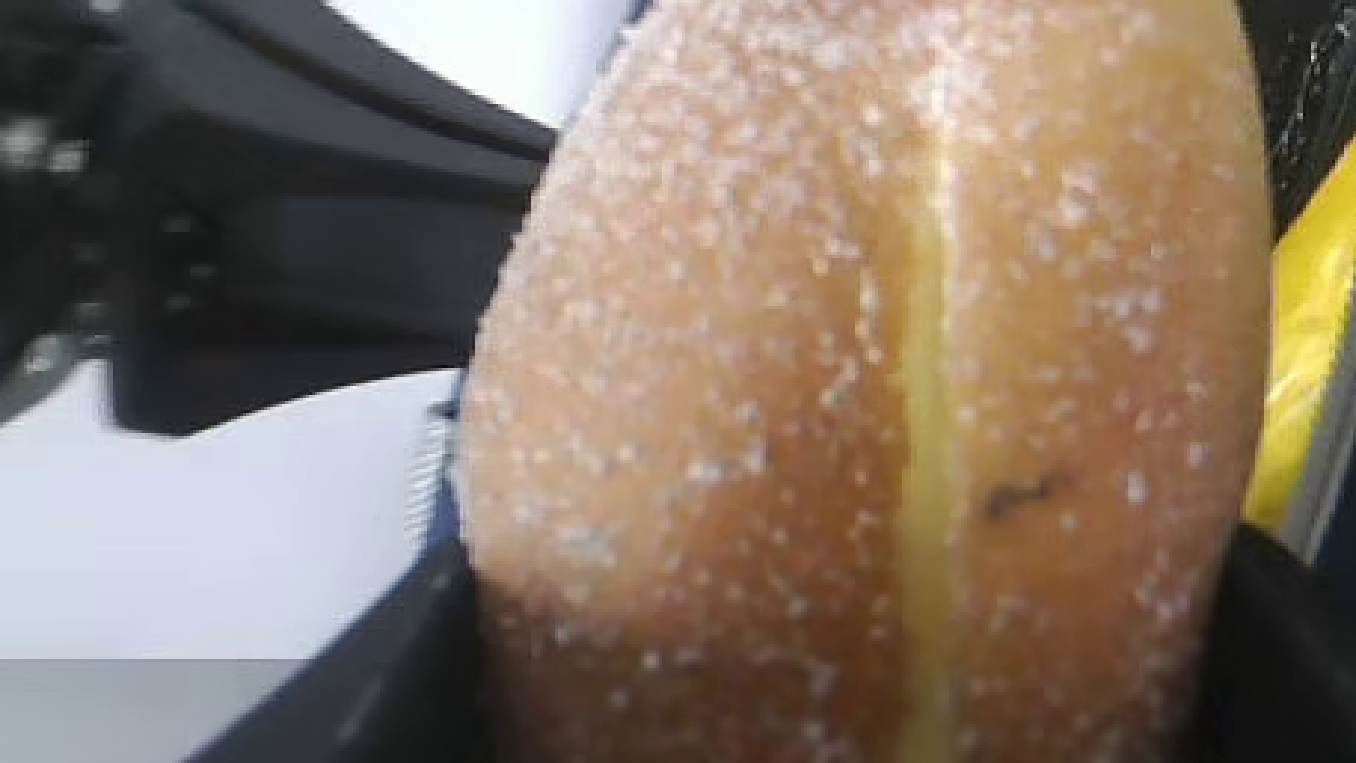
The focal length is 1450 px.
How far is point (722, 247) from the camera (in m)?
0.103
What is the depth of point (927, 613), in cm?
9.9
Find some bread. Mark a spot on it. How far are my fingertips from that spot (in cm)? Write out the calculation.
Where the fingertips would meet: pixel (847, 624), depth ≈ 12.1 cm
Bread: pixel (885, 467), depth ≈ 9.9 cm
Forward = object depth − fingertip depth = 9.9 − 12.1 = -2.2 cm
Right of the fingertips ≈ 0.3 cm
Down from the fingertips ≈ -1.5 cm
Distance = √(forward² + right² + down²) = √((-2.2)² + 0.3² + (-1.5)²) = 2.7 cm
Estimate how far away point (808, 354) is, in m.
0.100
